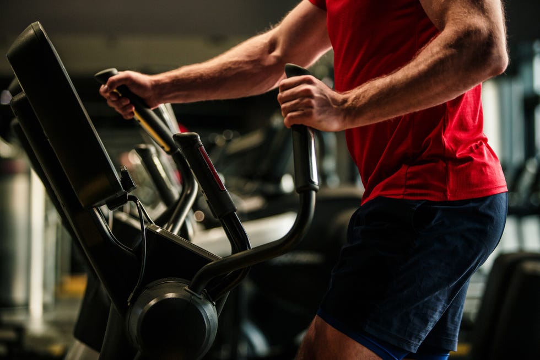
the curved handle bar at pixel (302, 189) further than 210 centimeters from cam
no

depth from camera for the black handle grip at pixel (303, 146)
No need to be exact.
151 centimeters

If I'm looking through this camera, how far away is point (416, 299)? No need to be exact.
157 centimeters

Depth estimate for the navy blue shorts, please. No need to be exact.
157 centimeters

Estimate the distance from the camera to point (384, 21). No need to be exact.
167 centimeters

I need the actual distance from the curved handle bar at pixel (302, 189) to point (384, 21), not the on-screen one. No need to be exact.
40 centimeters

